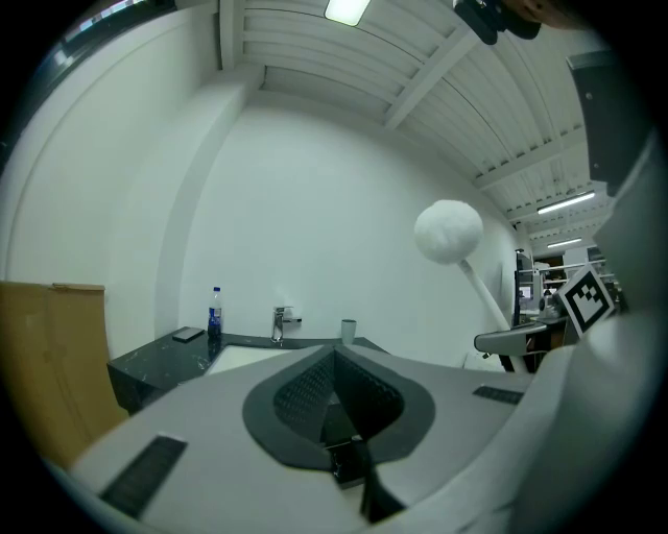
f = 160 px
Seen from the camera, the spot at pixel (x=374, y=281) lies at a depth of 107 centimeters.
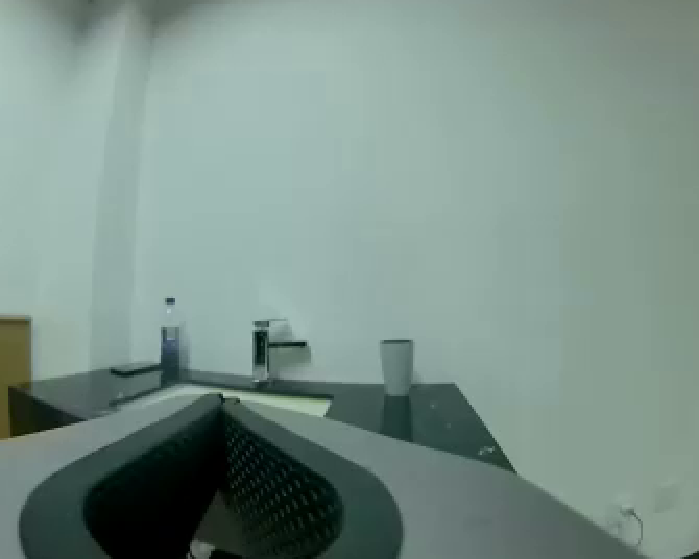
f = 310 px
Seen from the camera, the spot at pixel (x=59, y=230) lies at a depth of 88 centimeters.
